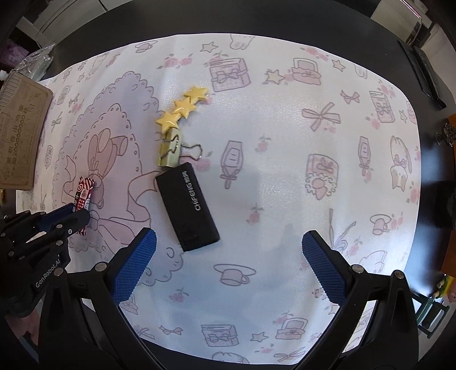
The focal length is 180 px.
* **distance the black rectangular case near (187, 207) to the gold binder clip near (170, 152) (mm):** 53
* **true length of the black rectangular case (mm):** 76
* **estimated depth of the yellow three-star hair clip near (182, 109) (mm):** 159
